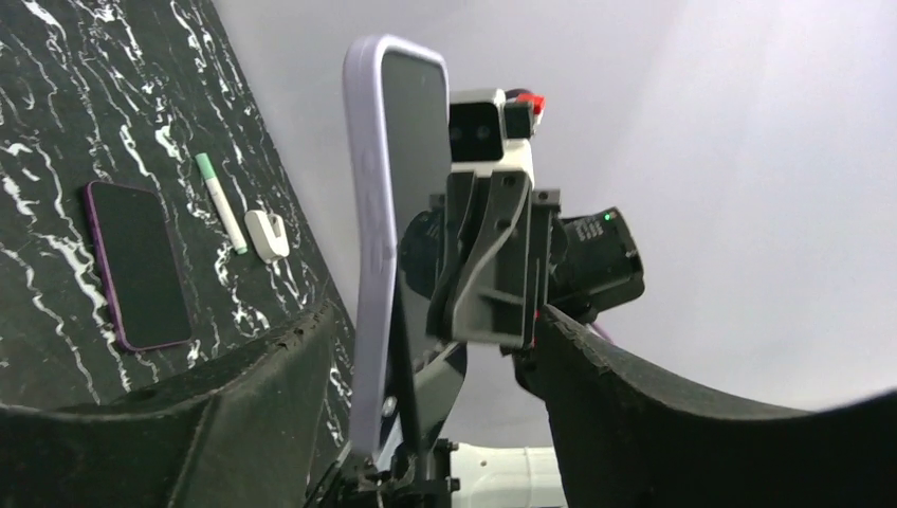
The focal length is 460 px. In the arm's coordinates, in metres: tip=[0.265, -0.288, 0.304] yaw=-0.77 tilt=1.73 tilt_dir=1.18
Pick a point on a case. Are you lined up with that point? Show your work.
Case: at (366, 266)
Spot straight below the gripper: (384, 330)
Offset right in the image ~ -0.023 m
Offset up in the image ~ 0.005 m
Image right, in the arm's axes = (cos(yaw), sin(yaw)) = (cos(-0.77), sin(-0.77)) = (0.718, -0.696)
Image up, in the arm's axes = (-sin(yaw), cos(yaw)) = (0.696, 0.718)
Move = offset right * image right + offset up * image up = -0.023 * (0.718, -0.696) + 0.005 * (0.696, 0.718) = (-0.013, 0.020) m
Target = tip + move = (0.265, -0.288) + (-0.013, 0.020) = (0.252, -0.268) m
Length of the move = sqrt((-0.013)**2 + 0.020**2) = 0.024 m
Lined up (within 0.02 m)? 0.024 >= 0.02, so no
